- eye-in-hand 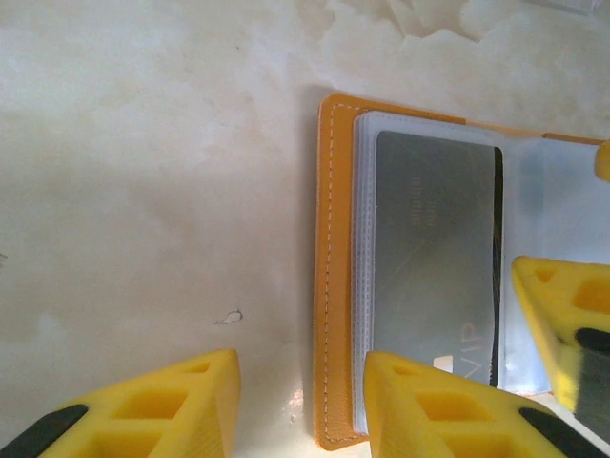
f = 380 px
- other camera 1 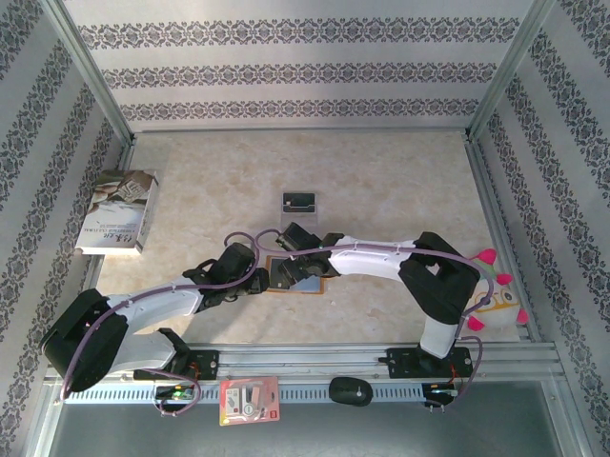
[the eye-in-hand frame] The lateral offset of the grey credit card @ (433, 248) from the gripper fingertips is 4.1 centimeters right.
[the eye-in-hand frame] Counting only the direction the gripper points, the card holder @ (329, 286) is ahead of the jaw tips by 2.2 centimeters.
